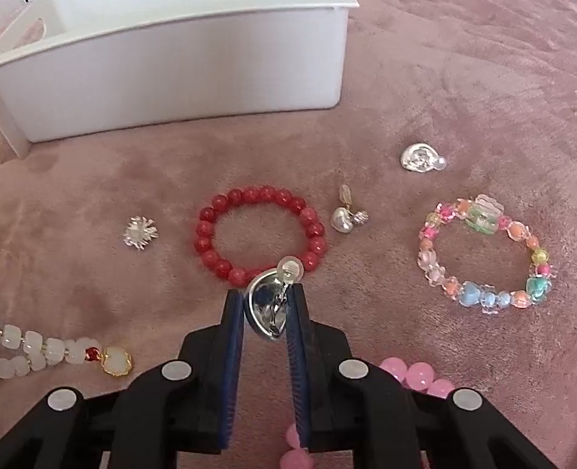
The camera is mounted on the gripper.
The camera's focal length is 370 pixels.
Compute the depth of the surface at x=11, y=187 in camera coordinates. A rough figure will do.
9 inches
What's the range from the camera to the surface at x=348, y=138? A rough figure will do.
10 inches
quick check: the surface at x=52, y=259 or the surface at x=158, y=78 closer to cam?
the surface at x=52, y=259
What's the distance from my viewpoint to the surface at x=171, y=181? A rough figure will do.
9 inches
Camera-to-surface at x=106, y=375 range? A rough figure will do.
6 inches
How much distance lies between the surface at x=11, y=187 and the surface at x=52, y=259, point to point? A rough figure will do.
4 inches
